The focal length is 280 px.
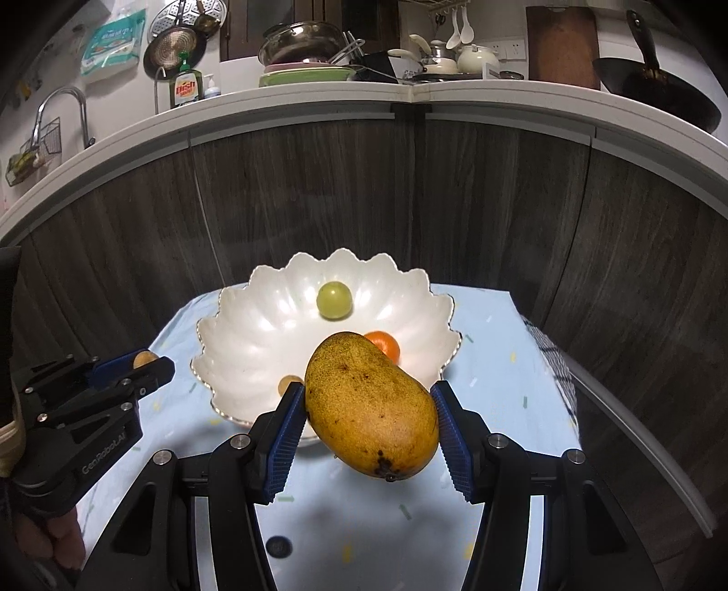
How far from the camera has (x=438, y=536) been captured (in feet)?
0.539

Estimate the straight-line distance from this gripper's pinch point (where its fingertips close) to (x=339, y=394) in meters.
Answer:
0.028

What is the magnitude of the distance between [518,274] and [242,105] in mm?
525

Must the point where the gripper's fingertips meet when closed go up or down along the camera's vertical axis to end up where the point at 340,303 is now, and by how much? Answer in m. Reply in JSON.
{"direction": "up", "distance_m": 0.049}

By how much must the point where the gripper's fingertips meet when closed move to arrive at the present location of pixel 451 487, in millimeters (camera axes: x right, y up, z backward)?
(70, -112, -70)

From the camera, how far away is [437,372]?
0.783 feet

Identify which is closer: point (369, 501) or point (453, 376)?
point (369, 501)

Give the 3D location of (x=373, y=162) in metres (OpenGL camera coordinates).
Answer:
(0.011, 0.303, -0.509)

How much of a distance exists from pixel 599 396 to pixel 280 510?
0.450m

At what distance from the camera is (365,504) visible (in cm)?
19.2

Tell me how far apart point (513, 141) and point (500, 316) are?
0.868 feet

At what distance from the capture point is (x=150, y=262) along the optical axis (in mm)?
393

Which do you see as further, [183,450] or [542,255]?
[542,255]

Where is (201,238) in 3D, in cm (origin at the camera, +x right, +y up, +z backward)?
(-29.9, 13.4, -42.8)

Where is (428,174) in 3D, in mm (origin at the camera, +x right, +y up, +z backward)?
(125, 287, -520)

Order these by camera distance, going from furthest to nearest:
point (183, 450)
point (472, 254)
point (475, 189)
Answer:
point (472, 254) → point (475, 189) → point (183, 450)

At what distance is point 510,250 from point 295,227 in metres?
0.393

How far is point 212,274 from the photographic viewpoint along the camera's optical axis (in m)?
0.475

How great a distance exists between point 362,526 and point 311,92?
576mm

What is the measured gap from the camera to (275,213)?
476mm

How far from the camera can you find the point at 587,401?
0.331 m

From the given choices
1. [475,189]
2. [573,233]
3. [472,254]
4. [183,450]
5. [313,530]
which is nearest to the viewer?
[313,530]

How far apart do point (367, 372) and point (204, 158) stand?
1.505 feet

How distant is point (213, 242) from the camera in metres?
0.445

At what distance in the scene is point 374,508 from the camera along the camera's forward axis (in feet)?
0.622

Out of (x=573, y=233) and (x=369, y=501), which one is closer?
(x=369, y=501)

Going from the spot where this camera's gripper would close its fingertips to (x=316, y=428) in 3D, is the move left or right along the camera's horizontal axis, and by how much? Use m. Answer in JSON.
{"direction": "left", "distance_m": 0.022}
